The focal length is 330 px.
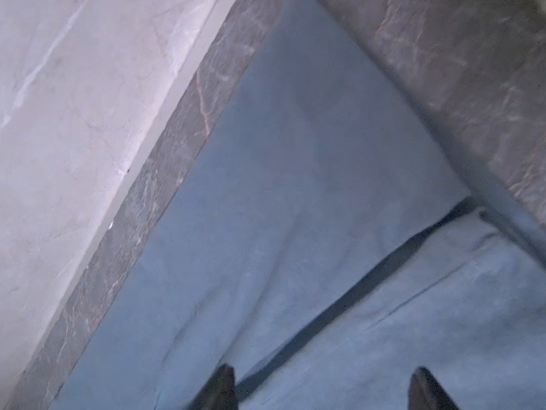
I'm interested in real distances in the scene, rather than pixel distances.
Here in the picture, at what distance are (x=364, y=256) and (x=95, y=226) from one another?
30.3 cm

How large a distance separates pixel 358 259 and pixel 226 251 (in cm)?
9.7

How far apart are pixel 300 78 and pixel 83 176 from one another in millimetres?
224

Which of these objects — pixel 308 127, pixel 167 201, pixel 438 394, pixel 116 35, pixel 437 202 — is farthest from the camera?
pixel 167 201

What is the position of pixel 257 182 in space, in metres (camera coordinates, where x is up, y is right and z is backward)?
(0.013, -0.008, -0.206)

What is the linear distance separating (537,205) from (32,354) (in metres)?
0.635

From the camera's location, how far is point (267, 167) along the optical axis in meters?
0.201

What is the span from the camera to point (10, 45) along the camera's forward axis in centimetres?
20.8

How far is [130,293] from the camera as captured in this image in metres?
0.311

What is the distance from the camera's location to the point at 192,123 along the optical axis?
0.241 meters

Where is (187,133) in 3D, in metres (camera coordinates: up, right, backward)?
(0.048, -0.058, -0.245)

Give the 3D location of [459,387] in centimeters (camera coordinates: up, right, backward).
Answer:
(-7.6, 8.3, -13.9)

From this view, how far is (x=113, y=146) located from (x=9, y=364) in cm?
39.3

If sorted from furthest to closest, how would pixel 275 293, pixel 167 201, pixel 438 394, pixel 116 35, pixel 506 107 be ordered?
pixel 167 201 → pixel 116 35 → pixel 275 293 → pixel 506 107 → pixel 438 394

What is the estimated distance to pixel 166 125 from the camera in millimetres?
260

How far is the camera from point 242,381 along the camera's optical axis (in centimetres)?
22.9

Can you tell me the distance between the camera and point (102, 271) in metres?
0.339

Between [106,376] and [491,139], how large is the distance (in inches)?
14.72

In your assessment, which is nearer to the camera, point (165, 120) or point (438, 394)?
point (438, 394)

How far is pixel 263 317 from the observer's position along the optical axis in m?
0.212

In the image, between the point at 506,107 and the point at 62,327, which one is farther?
the point at 62,327

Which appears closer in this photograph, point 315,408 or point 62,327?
point 315,408

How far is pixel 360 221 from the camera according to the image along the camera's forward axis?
164 millimetres
